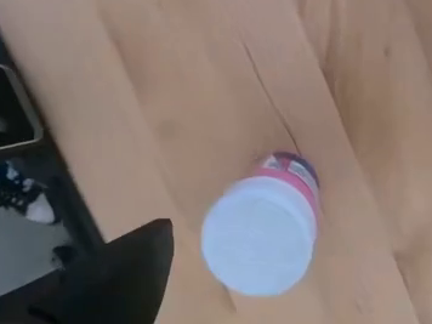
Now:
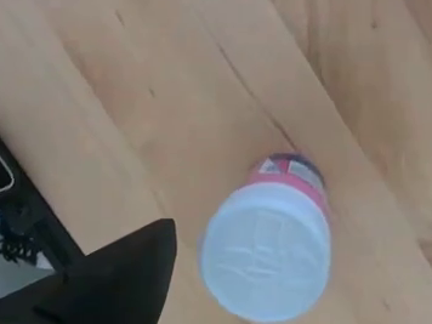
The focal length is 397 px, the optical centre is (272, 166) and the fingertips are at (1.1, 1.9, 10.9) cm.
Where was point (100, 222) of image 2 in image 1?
[111, 188]
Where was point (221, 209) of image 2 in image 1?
[224, 195]
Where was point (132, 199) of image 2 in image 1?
[142, 172]
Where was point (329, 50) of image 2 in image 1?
[343, 67]
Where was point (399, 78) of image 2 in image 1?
[401, 102]
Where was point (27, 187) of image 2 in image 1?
[49, 144]
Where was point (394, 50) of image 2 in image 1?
[401, 77]
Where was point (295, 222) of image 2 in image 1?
[288, 215]
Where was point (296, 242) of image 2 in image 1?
[286, 232]
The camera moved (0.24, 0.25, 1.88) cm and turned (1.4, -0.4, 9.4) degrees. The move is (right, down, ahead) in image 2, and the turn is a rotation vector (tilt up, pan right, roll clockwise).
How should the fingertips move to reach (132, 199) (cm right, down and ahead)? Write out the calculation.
Match in image 1: (142, 172)
Lens distortion: small
Without the rotation = (142, 172) rotated by (-1.4, 0.4, -9.4) degrees = (148, 203)
Shift in x = 148 - 132 = 16 px
Pixels from centre = 148 - 272 = -124 px
Depth = (focal length * move right - pixels from centre * move ahead) / shift = (397 * 0.24 - (-124) * 1.88) / 16 = (95.28 - (-233.12)) / 16 = 328.4 / 16 = 20.5 cm
Right of the camera = (x - centre x) * depth / focal length = (132 - 272) * 20.5 / 397 = -7.2 cm
Down from the camera = (y - centre y) * depth / focal length = (199 - 166) * 20.5 / 397 = 1.7 cm
From the fingertips = (right, down, depth) - fingertips = (-7.2, 1.7, 20.5) - (1.1, 1.9, 10.9) = (-8.3, -0.2, 9.6) cm
Between the fingers? no
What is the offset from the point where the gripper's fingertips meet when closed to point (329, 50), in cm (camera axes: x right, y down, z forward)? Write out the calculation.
Match in image 1: (343, 67)
Lens distortion: small
Without the rotation = (343, 67) rotated by (-1.4, 0.4, -9.4) degrees = (329, 67)
Shift in y = 67 - 50 = 17 px
Pixels from centre = 67 - 166 = -99 px
Depth = (focal length * move down - pixels from centre * move ahead) / shift = (397 * 0.25 - (-99) * 1.88) / 17 = (99.25 - (-186.12)) / 17 = 285.37 / 17 = 16.8 cm
Right of the camera = (x - centre x) * depth / focal length = (329 - 272) * 16.8 / 397 = 2.4 cm
Down from the camera = (y - centre y) * depth / focal length = (50 - 166) * 16.8 / 397 = -4.9 cm
From the fingertips = (right, down, depth) - fingertips = (2.4, -4.9, 16.8) - (1.1, 1.9, 10.9) = (1.3, -6.8, 5.9) cm
Between the fingers? no
